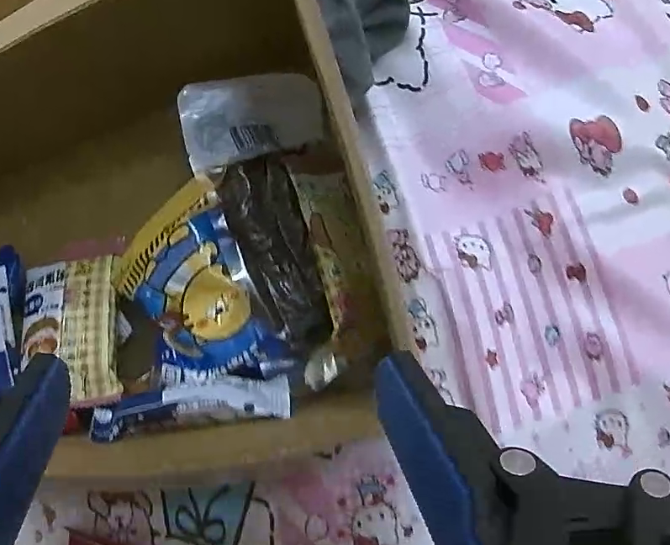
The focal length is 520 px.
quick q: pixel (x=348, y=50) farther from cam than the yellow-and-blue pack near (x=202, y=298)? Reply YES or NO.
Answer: YES
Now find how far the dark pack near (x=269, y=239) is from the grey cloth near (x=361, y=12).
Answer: approx. 5.8 inches
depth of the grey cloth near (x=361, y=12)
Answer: approx. 10.7 inches
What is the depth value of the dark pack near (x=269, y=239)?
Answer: approx. 9.1 inches
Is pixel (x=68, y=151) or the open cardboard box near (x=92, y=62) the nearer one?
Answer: the open cardboard box near (x=92, y=62)
